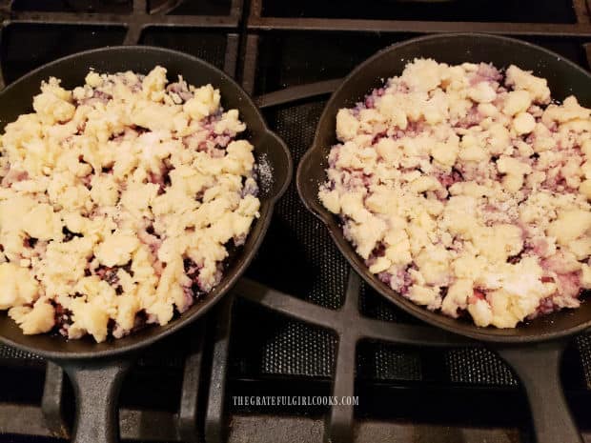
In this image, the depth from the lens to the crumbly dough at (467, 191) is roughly 37 centimetres.
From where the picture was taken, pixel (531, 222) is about 36 centimetres away.
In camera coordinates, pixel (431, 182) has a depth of 37 centimetres.
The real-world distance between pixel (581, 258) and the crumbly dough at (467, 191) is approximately 6 centimetres.
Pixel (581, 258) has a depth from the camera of 36 centimetres.
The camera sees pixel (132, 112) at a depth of 39 centimetres.
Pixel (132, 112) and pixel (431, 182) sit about 15 centimetres from each other.
